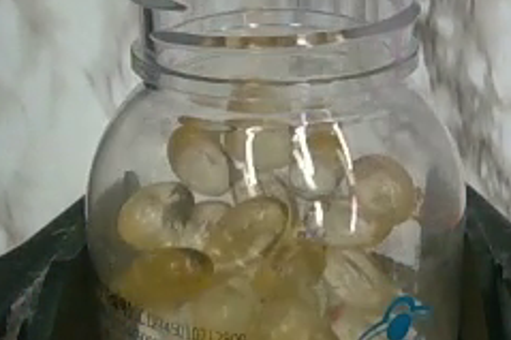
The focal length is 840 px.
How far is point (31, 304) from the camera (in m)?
0.092
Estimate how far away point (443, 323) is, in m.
0.106
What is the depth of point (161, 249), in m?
0.098
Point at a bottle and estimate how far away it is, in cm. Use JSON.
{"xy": [279, 195], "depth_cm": 9.7}
